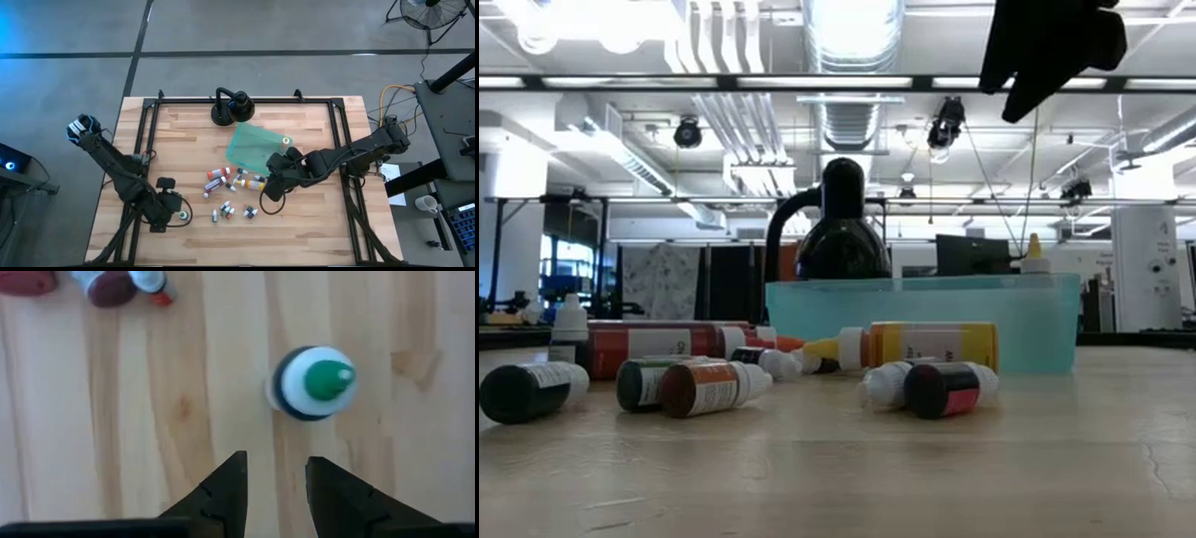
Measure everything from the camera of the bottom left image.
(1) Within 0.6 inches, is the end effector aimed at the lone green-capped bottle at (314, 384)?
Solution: No.
